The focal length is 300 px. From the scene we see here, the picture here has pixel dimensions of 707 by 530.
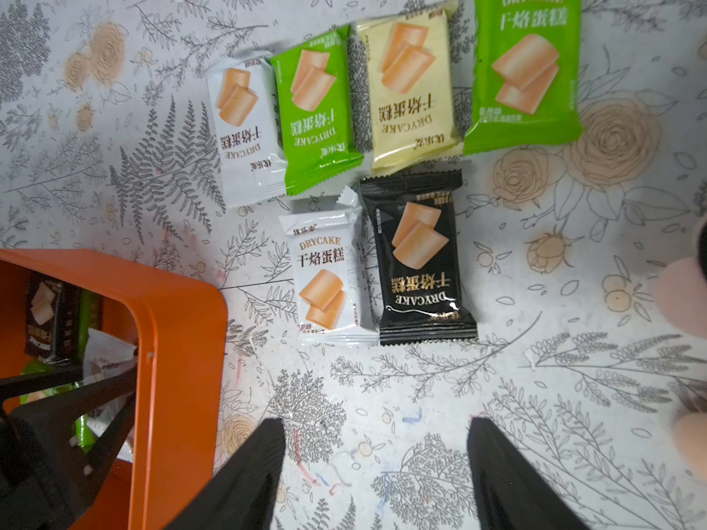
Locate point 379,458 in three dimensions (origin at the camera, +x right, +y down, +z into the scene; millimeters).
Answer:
(17, 114, 187)

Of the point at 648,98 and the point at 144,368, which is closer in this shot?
the point at 648,98

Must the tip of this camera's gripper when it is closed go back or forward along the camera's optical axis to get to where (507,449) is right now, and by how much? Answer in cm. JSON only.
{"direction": "back", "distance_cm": 2.1}

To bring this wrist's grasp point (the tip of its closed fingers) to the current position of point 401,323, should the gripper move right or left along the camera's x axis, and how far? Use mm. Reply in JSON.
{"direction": "right", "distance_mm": 19}

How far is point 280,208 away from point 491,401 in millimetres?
170

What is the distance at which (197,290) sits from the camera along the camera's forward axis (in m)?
0.215

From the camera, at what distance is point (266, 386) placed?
218 mm

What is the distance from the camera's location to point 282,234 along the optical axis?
205 mm

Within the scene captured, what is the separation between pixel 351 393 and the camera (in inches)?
7.57

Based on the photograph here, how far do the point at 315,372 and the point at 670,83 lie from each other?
23.4 cm

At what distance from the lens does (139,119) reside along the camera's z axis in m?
0.250

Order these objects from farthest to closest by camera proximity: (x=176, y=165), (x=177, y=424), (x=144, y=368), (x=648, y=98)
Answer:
(x=176, y=165)
(x=177, y=424)
(x=144, y=368)
(x=648, y=98)

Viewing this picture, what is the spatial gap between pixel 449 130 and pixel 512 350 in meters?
0.113

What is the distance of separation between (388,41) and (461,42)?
3.9 centimetres

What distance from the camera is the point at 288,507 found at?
8.52 inches

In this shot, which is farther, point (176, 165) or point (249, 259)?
point (176, 165)

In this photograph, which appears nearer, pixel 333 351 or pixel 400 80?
pixel 400 80

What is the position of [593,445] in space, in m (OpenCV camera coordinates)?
(0.122, 0.085, 0.141)

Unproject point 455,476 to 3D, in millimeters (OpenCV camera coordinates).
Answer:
(60, 115, 169)

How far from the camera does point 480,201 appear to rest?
6.13 inches

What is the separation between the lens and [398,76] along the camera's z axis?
0.154m

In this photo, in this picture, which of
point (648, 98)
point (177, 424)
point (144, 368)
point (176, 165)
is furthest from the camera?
point (176, 165)

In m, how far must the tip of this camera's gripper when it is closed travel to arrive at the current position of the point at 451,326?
0.078

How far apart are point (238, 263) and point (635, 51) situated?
0.816ft

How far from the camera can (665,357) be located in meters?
0.128

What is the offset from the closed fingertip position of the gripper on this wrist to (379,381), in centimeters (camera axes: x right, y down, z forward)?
(0.9, 1.7, 8.9)

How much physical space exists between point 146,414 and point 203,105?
194 mm
